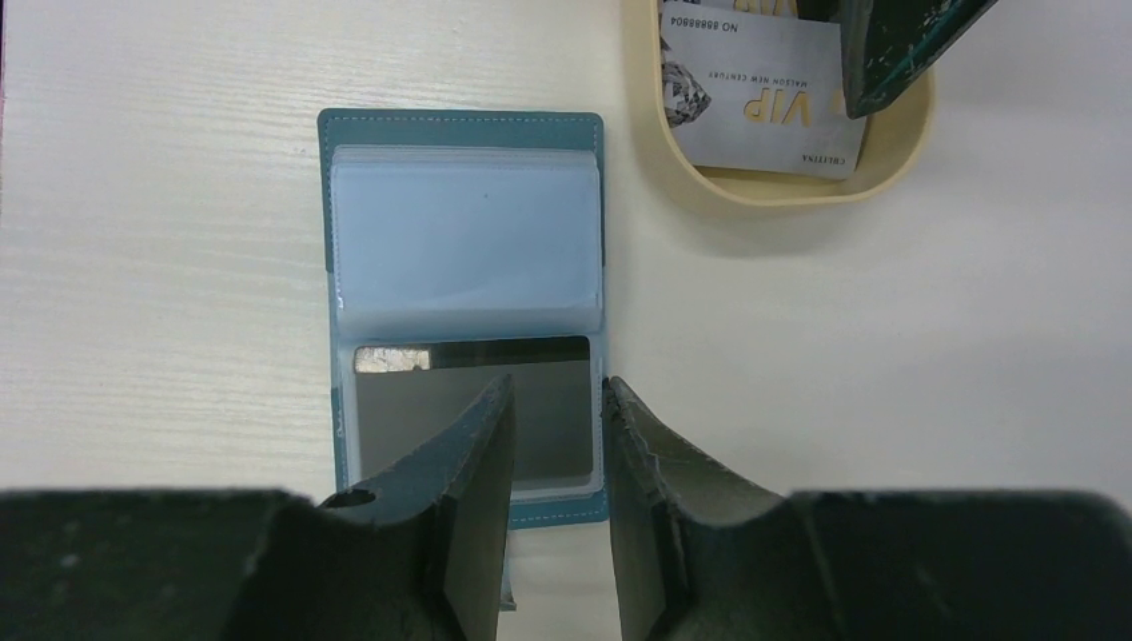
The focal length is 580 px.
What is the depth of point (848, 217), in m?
0.242
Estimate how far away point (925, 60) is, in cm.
16.6
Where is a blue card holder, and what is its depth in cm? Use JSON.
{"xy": [465, 203], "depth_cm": 20.8}
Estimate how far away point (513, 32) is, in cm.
21.9
